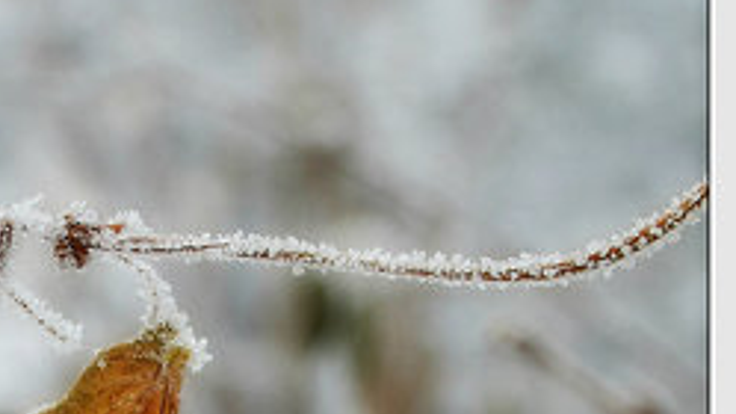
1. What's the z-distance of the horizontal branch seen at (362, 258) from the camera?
approx. 11.8 inches
